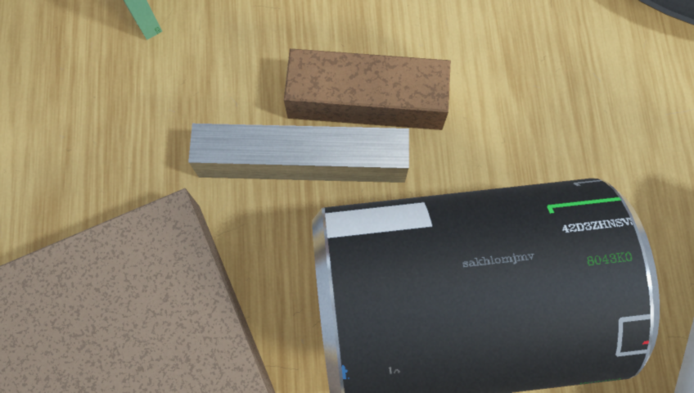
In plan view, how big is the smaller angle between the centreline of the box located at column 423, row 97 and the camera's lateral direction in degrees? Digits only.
5

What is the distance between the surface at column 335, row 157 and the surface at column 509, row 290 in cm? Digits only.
10.0

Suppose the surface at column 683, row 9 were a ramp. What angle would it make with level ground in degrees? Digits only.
30

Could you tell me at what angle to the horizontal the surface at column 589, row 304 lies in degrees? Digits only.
20

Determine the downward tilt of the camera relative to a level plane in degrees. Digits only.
74

